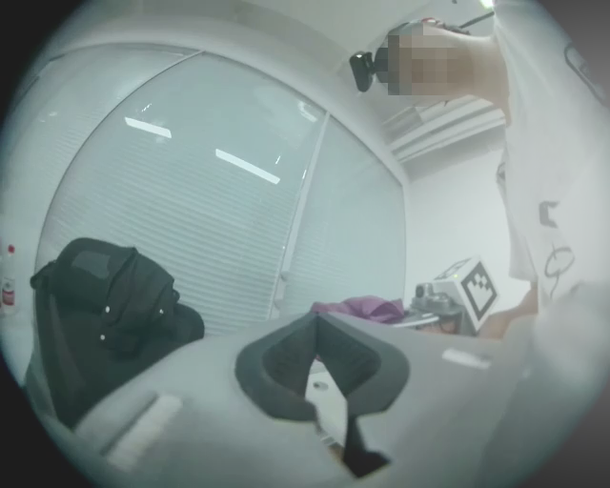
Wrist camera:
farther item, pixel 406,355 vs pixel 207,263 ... Pixel 207,263
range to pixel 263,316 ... 50.0 cm
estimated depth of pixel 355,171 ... 95.1 cm
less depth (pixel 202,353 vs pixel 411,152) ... Pixel 202,353
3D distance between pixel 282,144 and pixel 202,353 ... 82.9 cm
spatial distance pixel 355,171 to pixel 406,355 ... 109.8 cm
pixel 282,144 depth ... 65.6 cm
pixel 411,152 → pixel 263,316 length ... 201.2 cm
